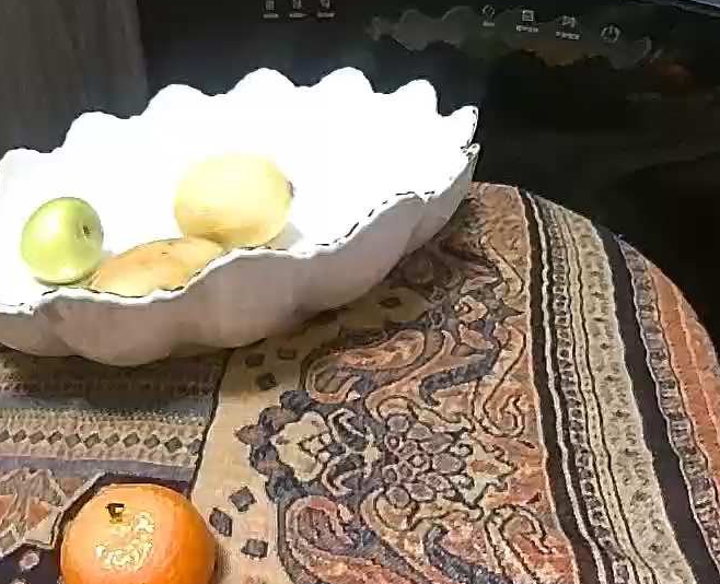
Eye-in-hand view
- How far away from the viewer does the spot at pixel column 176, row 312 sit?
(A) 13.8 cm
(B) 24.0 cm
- B
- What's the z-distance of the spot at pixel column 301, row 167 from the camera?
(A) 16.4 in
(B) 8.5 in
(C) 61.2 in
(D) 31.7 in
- A
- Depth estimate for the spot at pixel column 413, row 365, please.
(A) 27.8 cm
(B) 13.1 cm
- A
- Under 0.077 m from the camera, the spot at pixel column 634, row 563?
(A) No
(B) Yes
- A
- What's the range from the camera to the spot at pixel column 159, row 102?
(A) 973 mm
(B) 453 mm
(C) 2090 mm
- B
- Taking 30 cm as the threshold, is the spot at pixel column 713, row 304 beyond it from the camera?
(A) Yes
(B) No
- A
